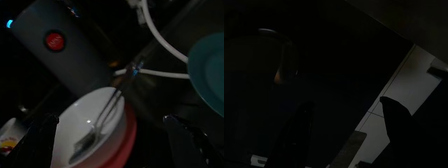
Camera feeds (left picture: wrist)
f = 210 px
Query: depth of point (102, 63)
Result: roughly 50.2 cm
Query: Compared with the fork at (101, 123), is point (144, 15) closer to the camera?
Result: no
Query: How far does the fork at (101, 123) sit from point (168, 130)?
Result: roughly 25.3 cm
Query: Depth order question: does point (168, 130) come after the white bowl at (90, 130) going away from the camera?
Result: no
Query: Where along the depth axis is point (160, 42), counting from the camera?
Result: roughly 43.9 cm
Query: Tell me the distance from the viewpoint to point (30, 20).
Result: roughly 40.3 cm
